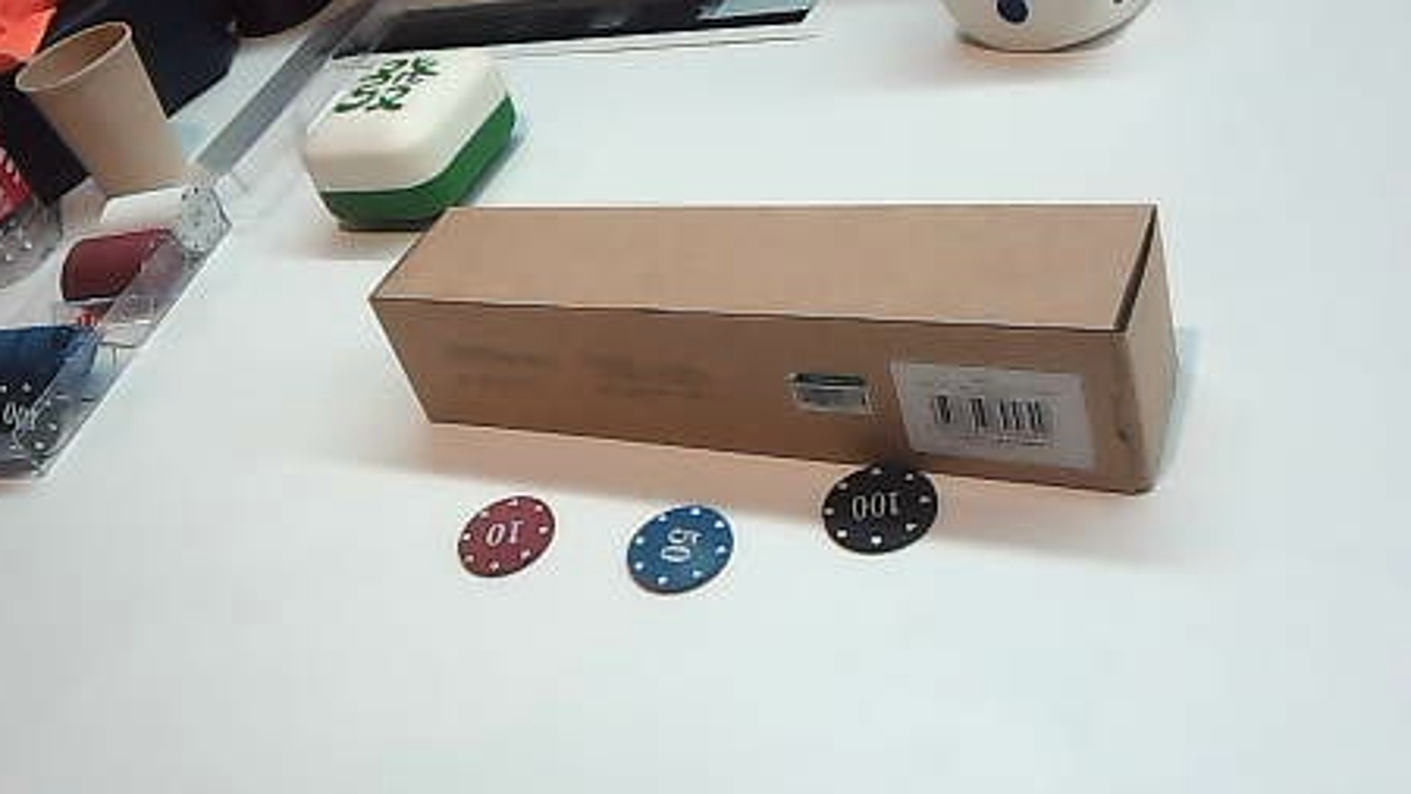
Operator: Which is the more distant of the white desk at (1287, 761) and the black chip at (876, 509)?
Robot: the black chip
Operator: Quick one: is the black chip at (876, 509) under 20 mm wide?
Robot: no
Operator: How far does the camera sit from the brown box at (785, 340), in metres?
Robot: 0.482 m
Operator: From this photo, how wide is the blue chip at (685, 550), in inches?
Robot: 1.5 in
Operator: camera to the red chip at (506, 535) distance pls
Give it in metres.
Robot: 0.538 m
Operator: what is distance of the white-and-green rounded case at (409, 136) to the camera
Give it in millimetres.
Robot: 714 mm
